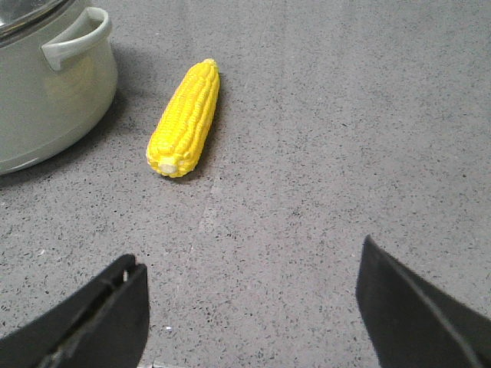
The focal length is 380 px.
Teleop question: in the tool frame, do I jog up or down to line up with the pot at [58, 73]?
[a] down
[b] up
b
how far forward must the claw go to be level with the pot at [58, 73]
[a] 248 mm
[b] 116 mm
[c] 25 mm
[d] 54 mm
a
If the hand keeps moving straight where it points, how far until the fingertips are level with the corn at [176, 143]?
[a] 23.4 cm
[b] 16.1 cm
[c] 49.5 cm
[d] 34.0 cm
a
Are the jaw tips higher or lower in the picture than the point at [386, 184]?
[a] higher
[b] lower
b
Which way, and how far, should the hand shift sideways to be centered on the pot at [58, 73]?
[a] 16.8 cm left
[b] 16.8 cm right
a
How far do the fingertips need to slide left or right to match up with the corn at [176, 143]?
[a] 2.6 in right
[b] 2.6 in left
b
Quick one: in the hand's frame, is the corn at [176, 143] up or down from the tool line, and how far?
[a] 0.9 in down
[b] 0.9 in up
a
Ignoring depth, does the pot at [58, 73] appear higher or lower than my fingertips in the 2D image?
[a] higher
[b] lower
a
